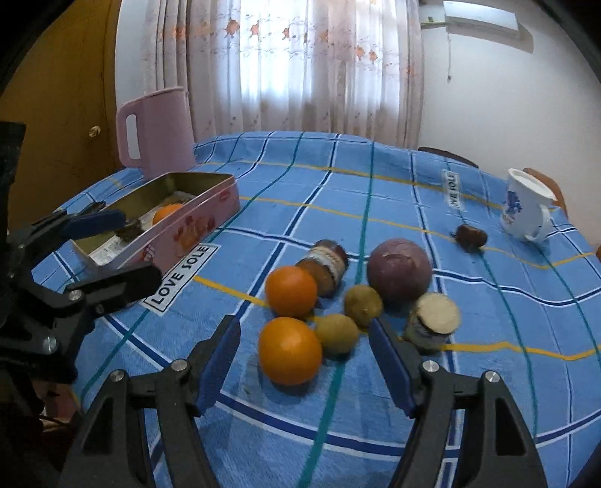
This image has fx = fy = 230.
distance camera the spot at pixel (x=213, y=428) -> 9.3 centimetres
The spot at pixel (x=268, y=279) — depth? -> 15.8 centimetres
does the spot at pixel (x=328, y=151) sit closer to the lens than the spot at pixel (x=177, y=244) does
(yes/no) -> no
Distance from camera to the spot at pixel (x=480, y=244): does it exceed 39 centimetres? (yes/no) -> no
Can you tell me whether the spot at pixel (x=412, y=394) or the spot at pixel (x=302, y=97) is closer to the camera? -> the spot at pixel (x=412, y=394)
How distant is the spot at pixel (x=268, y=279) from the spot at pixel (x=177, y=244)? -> 11.3 centimetres
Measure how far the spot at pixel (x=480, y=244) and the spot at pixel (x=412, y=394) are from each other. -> 24.0 centimetres
